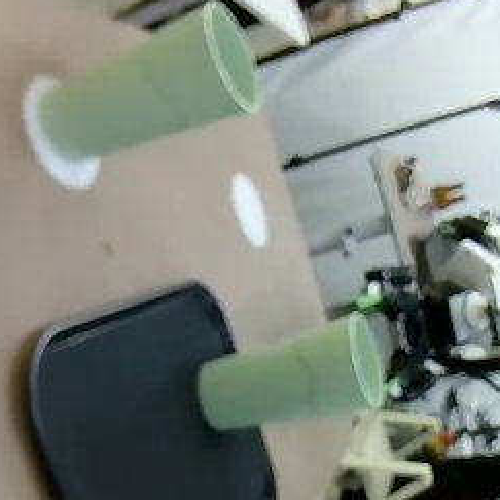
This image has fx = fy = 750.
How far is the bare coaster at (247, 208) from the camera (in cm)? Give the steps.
Actual size ≈ 10.2 cm
Opposite edges: (235, 174), (264, 246)
Apparent size = √((264 - 235)² + (246 - 174)²) = 78 px
Distance from the camera = focal length × actual size / apparent size = 750 × 10.2 / 78 = 98.1 cm
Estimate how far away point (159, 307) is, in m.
0.673
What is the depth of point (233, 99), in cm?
52.3
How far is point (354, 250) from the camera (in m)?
2.929
